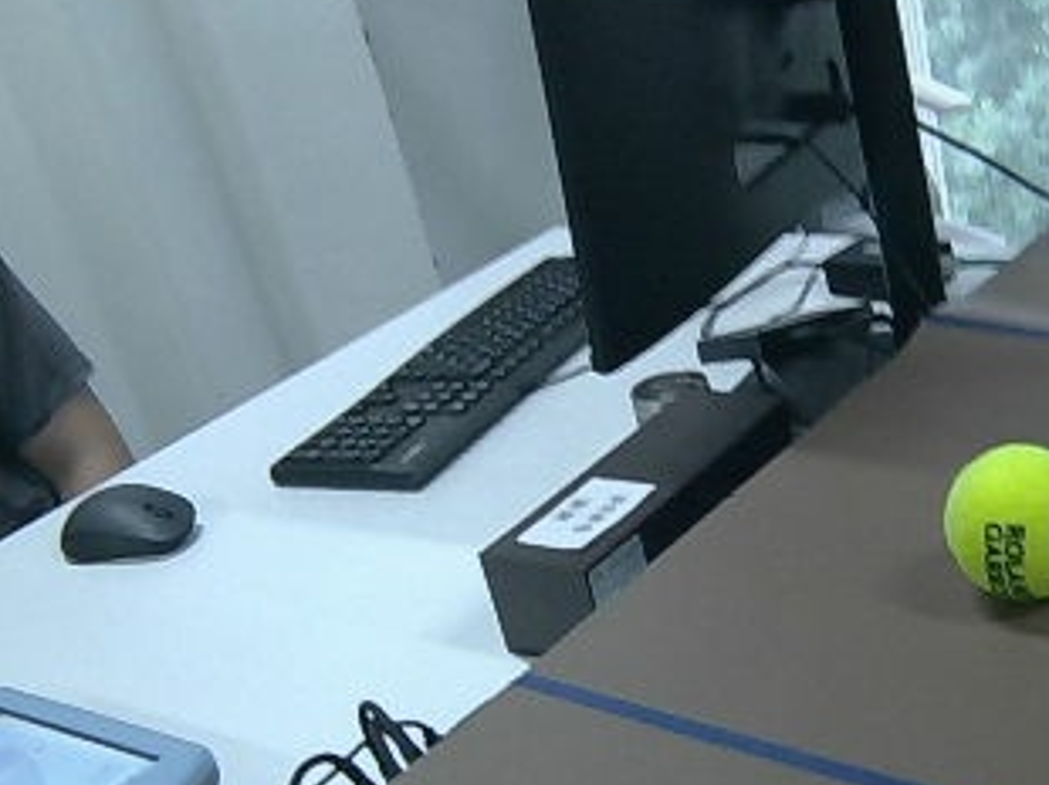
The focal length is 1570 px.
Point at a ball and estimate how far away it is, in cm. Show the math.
Position in the image: (1020, 512)
Edge pixels: (1023, 444), (1023, 600)
Apparent size = 600 - 444 = 156 px
Actual size ≈ 7.6 cm
Depth = focal length * actual size / apparent size = 1570 * 7.6 / 156 = 76.5 cm
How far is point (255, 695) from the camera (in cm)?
99.2
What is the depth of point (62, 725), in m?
0.979
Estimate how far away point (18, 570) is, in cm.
122.8
